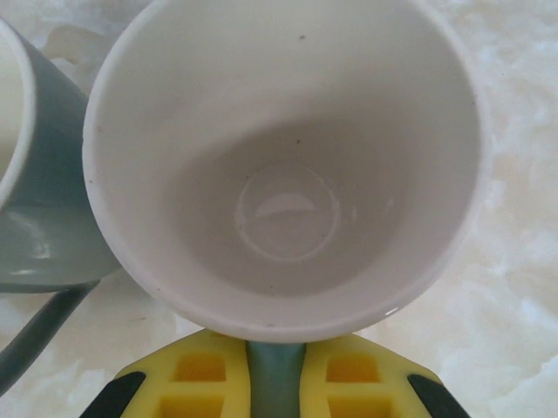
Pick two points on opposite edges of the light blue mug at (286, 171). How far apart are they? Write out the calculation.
Actual size ≈ 7.6 cm
Edge pixels: (84, 171), (486, 171)
Size in pixels = 486 - 84 = 402 px
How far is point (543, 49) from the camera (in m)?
0.18
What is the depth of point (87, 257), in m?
0.12
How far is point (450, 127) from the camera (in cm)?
7.3
